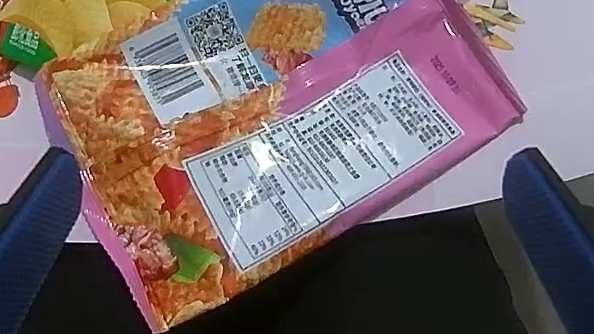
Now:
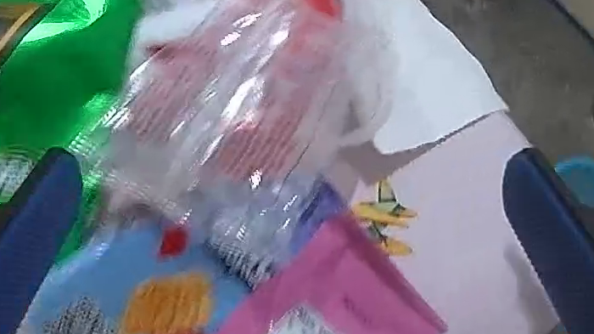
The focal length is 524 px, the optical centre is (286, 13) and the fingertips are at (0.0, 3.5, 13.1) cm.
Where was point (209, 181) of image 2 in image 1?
out of view
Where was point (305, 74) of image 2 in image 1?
out of view
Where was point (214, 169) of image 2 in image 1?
out of view
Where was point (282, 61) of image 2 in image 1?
out of view
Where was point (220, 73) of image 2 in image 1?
out of view
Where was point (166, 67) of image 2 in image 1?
out of view
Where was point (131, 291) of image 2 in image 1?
[259, 8]
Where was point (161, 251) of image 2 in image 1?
out of view
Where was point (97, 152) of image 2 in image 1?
out of view
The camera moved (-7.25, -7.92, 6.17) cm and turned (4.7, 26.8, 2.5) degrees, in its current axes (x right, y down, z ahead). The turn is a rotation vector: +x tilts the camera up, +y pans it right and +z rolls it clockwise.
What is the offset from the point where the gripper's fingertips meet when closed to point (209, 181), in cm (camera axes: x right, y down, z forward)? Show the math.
Match in image 1: out of view, so can't triangulate
Estimated depth: about 18.4 cm
Right of the camera: about -2.8 cm
Down from the camera: about 6.2 cm
From the fingertips = (right, down, depth) - fingertips = (-2.8, 6.2, 18.4) - (0.0, 3.5, 13.1) = (-2.8, 2.7, 5.3) cm
Between the fingers? no
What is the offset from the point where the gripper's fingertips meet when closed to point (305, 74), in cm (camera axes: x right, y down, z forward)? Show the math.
Match in image 1: out of view, so can't triangulate
Estimated depth: about 21.6 cm
Right of the camera = (x - centre x) * depth / focal length = (305 - 286) * 21.6 / 524 = 0.8 cm
Down from the camera = (y - centre y) * depth / focal length = (74 - 13) * 21.6 / 524 = 2.5 cm
From the fingertips = (right, down, depth) - fingertips = (0.8, 2.5, 21.6) - (0.0, 3.5, 13.1) = (0.8, -1.0, 8.5) cm
Between the fingers? no
